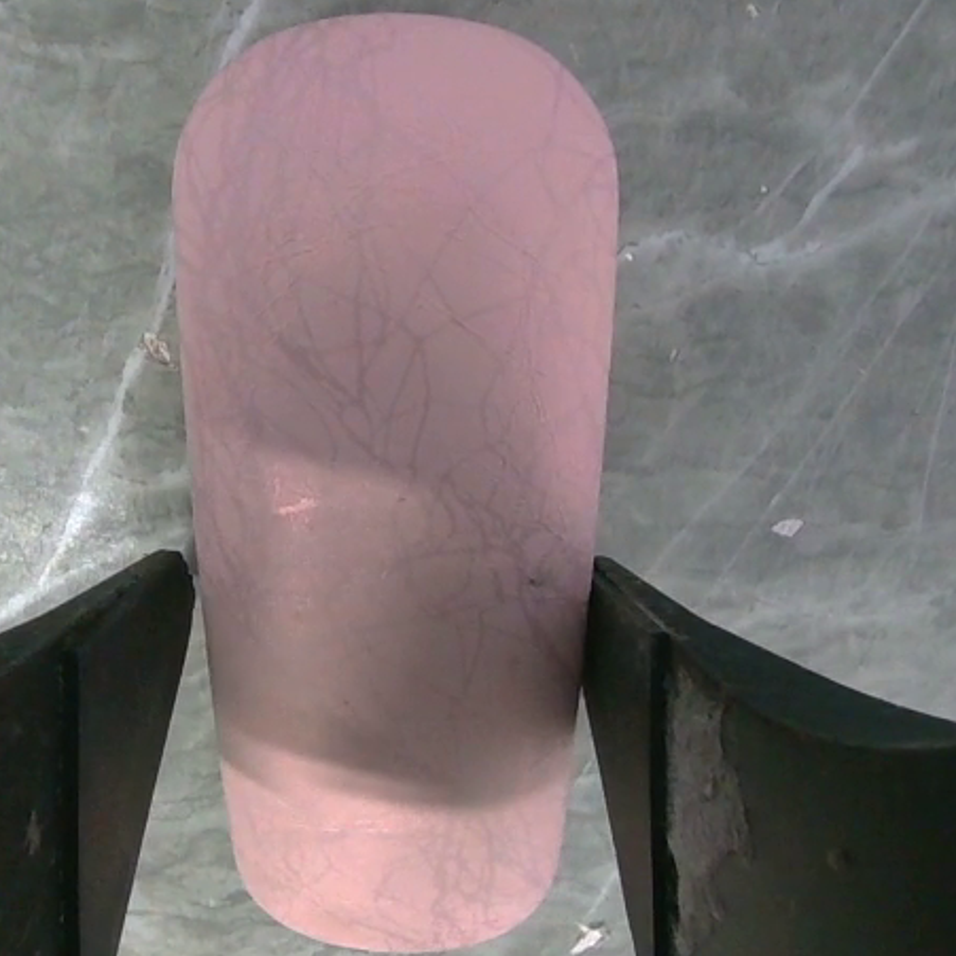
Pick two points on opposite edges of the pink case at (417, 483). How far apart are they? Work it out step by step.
Actual size: about 5.8 cm
Endpoints: (193, 483), (598, 483)
Size in the image = 598 - 193 = 405 px
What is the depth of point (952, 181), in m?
0.143
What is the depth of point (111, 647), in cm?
10.7
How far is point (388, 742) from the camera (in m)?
0.119
